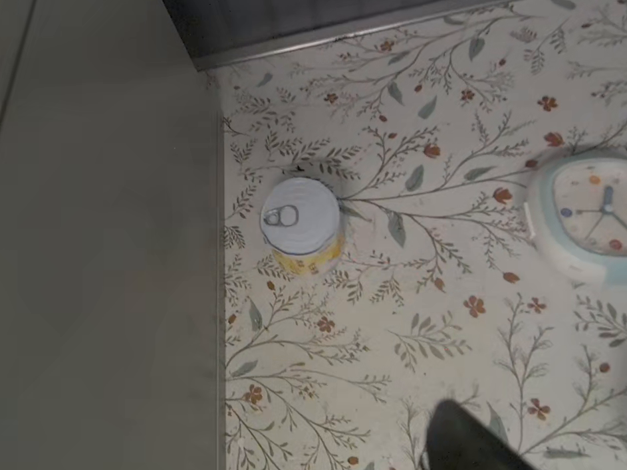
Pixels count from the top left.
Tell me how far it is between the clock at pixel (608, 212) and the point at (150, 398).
Just about 382mm.
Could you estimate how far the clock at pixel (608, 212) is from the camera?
Roughly 427mm from the viewpoint.
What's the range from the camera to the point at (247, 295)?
472mm.
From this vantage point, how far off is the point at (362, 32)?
Approximately 573mm.
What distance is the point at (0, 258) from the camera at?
Approximately 158mm.
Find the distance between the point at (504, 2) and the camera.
It's roughly 563mm from the lens.
